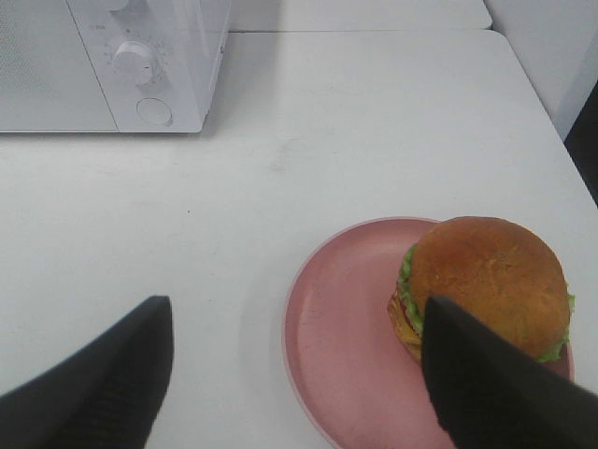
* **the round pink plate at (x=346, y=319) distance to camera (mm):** 379
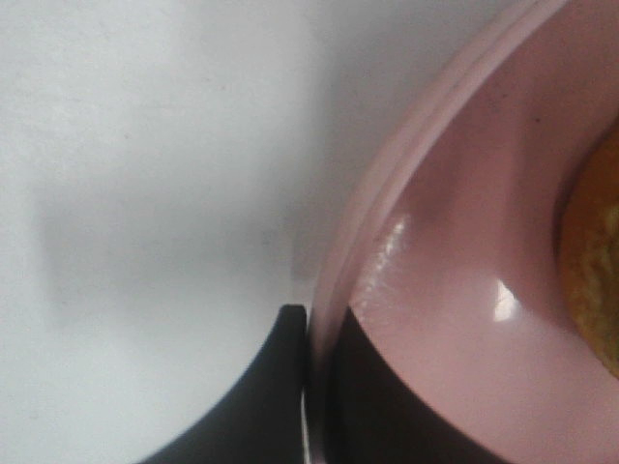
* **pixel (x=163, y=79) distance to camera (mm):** 110
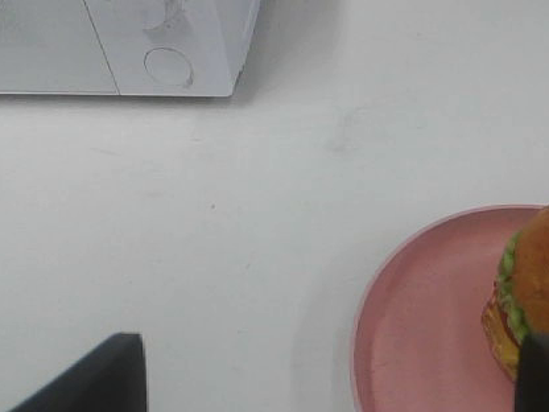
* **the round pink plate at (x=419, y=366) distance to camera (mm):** 369
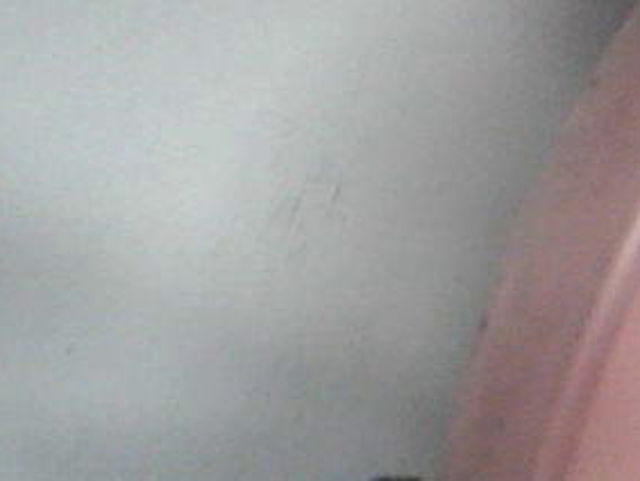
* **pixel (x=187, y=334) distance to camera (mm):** 185
